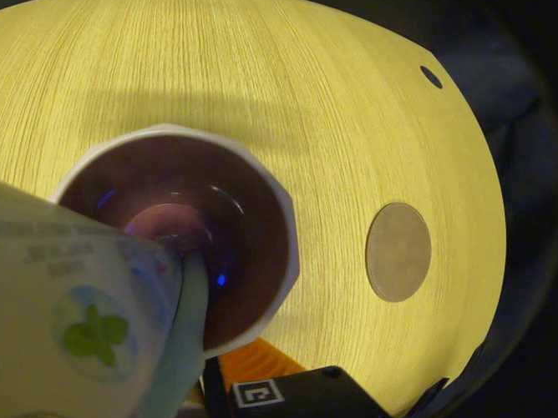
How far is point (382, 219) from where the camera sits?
1.047 feet

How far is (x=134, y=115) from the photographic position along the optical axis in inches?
9.34

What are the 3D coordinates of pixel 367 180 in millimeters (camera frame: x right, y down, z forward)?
(114, -38, 325)

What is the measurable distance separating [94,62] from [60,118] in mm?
106

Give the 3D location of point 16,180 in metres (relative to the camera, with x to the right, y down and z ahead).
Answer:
(-0.258, -0.035, 0.170)

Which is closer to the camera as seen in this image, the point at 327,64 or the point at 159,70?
the point at 159,70

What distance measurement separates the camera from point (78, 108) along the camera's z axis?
213 mm

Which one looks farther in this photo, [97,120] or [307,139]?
[307,139]

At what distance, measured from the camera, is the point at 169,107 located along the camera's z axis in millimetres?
253

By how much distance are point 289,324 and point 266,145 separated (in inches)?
8.36

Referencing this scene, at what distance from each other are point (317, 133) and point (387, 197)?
129 millimetres

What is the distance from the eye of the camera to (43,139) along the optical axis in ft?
0.624

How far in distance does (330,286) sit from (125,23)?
477mm

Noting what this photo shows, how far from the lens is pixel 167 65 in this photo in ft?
0.875

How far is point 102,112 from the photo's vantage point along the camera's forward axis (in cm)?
22.4

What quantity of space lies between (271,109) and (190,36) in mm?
174

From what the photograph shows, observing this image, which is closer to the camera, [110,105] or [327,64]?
[110,105]

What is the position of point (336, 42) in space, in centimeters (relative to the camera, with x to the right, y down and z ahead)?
(14.1, -32.7, 39.4)

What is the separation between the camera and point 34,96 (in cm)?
19.2

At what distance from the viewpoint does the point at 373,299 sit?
0.994 ft
